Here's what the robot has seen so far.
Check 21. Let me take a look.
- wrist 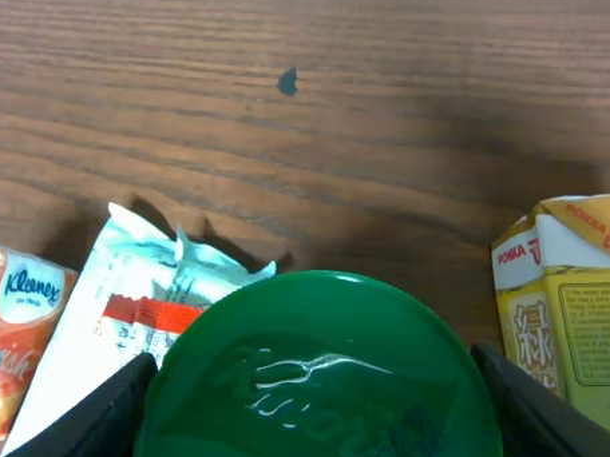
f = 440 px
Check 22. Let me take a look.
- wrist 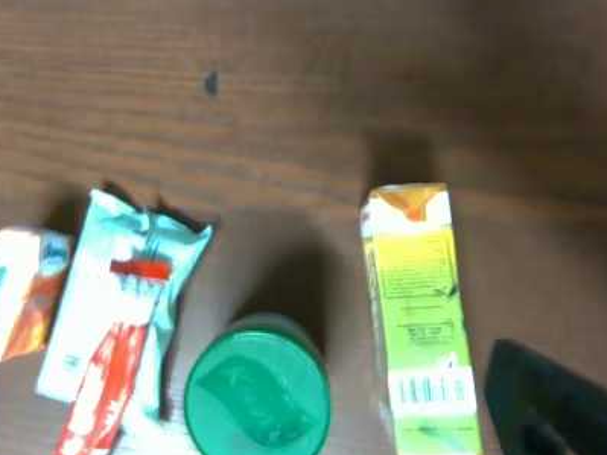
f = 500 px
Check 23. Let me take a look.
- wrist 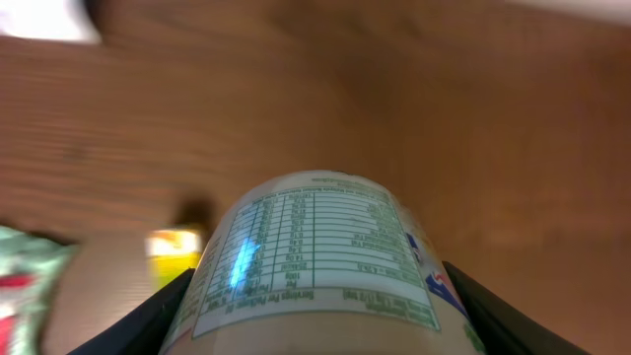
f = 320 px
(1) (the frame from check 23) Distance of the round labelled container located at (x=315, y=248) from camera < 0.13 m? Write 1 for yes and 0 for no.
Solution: 1
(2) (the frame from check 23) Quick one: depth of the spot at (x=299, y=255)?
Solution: Depth: 0.068 m.
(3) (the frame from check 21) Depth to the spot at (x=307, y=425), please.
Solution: About 0.073 m.
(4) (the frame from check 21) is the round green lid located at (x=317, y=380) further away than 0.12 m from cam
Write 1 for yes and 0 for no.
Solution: 0
